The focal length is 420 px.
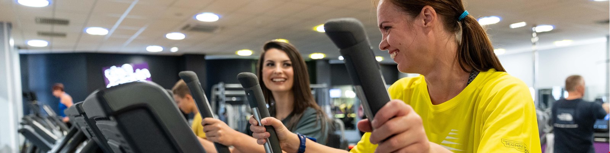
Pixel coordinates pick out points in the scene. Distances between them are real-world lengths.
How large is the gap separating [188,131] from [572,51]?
1050 centimetres

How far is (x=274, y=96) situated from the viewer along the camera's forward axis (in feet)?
6.79

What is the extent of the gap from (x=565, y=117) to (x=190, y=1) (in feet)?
14.5

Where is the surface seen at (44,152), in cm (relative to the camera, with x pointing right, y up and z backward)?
(-216, -63, -348)

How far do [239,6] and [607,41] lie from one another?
5.40 m

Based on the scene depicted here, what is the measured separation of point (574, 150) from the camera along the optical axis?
14.1 feet

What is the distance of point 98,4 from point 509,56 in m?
9.54

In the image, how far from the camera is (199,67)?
11188 mm

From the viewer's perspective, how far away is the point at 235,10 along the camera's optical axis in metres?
5.71

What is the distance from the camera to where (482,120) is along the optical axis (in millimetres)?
865

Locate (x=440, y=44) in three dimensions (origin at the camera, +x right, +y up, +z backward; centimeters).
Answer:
(30, 7, -93)

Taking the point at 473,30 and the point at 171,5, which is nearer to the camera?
the point at 473,30

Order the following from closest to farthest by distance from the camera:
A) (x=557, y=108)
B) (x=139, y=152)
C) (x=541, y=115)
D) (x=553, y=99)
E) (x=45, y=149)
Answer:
1. (x=139, y=152)
2. (x=45, y=149)
3. (x=557, y=108)
4. (x=541, y=115)
5. (x=553, y=99)

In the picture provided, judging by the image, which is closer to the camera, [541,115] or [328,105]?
[541,115]

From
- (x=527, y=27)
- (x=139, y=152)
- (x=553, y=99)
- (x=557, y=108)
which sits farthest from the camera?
(x=553, y=99)

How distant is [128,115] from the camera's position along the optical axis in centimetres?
36

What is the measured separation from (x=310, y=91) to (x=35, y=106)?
7786mm

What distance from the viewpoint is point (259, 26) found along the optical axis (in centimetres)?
701

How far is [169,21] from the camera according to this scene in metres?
6.40

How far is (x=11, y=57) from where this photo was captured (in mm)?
6516

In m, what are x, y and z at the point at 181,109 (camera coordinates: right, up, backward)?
(-1.06, -0.28, -3.61)

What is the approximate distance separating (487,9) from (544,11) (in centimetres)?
102

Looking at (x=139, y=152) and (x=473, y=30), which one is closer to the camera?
(x=139, y=152)
